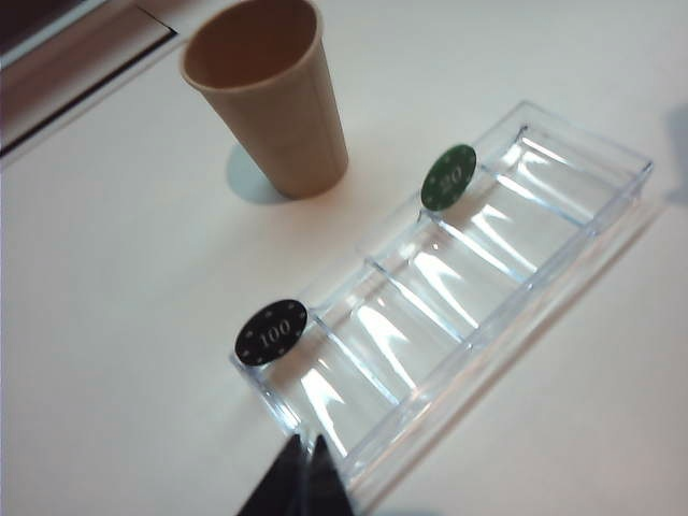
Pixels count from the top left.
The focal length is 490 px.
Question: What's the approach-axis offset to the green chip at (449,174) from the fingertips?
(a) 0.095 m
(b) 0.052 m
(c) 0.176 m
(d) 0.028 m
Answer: (c)

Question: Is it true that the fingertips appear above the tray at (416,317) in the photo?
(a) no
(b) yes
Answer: (a)

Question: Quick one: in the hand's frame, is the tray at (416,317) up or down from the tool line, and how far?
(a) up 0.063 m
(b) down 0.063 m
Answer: (b)

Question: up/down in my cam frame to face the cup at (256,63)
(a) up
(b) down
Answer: (a)

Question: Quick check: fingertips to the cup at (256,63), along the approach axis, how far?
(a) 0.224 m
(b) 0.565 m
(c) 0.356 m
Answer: (a)

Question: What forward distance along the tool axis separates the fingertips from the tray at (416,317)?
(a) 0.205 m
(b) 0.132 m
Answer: (b)

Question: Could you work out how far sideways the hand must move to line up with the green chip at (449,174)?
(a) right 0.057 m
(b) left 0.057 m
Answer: (a)

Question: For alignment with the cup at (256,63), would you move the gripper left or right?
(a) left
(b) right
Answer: (a)

